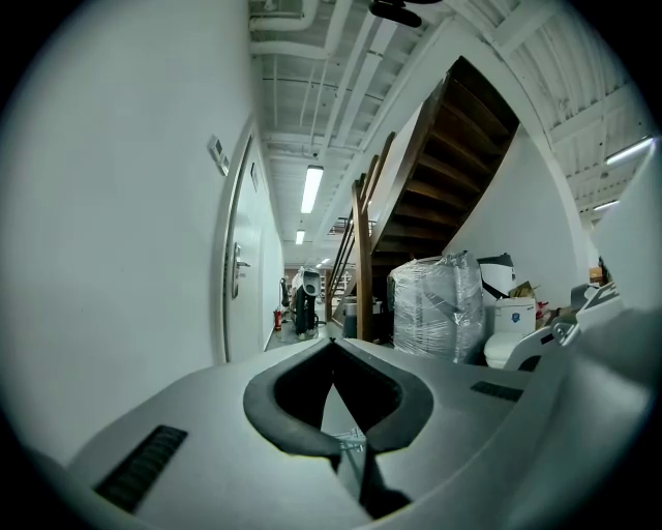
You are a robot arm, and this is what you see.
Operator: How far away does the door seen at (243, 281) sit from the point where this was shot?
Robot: approximately 144.9 centimeters
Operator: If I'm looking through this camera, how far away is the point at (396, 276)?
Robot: approximately 180.2 centimeters
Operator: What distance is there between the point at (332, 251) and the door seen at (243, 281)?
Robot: approximately 299.3 centimeters
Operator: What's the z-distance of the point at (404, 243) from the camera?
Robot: approximately 264.9 centimeters
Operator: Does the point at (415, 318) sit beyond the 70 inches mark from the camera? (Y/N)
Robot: N
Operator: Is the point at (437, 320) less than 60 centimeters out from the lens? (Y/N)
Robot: N
